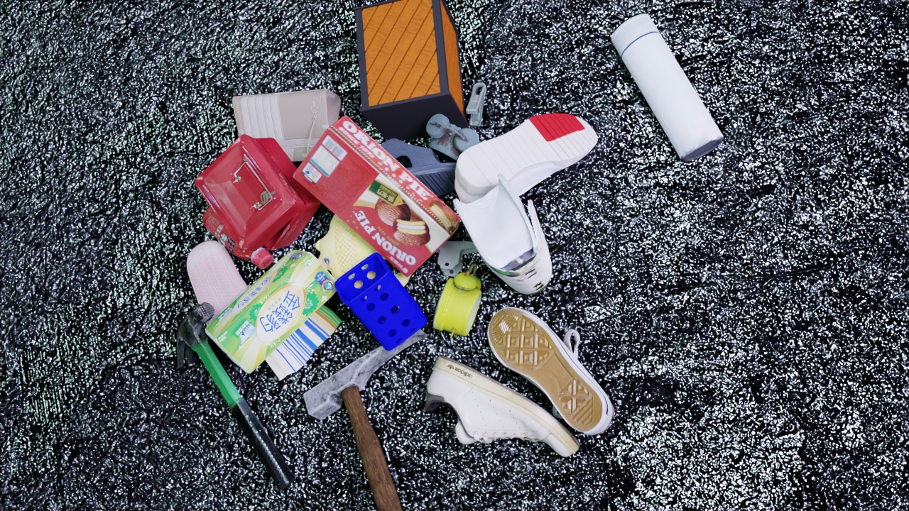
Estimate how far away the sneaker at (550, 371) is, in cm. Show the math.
Edges: (498, 311), (613, 417)
Real size across the line of sight: about 22.7 cm
Size in pixels = sqrt((613 - 498)^2 + (417 - 311)^2) = 156 px
Focal length: about 650 px
Depth = focal length * real size / size in pixels = 650 * 22.7 / 156 = 94.6 cm
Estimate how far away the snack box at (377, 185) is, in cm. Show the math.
Edges: (316, 143), (437, 251)
Real size across the line of sight: about 24.4 cm
Size in pixels = sqrt((437 - 316)^2 + (251 - 143)^2) = 162 px
Depth = focal length * real size / size in pixels = 650 * 24.4 / 162 = 97.9 cm
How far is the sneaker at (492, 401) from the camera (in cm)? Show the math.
Edges: (430, 376), (576, 452)
Real size across the line of sight: about 23.9 cm
Size in pixels = sqrt((576 - 430)^2 + (452 - 376)^2) = 165 px
Depth = focal length * real size / size in pixels = 650 * 23.9 / 165 = 94.2 cm
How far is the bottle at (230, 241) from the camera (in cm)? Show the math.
Edges: (203, 216), (269, 266)
Real size across the line of sight: about 14.1 cm
Size in pixels = sqrt((269 - 203)^2 + (266 - 216)^2) = 83 px
Depth = focal length * real size / size in pixels = 650 * 14.1 / 83 = 110.4 cm
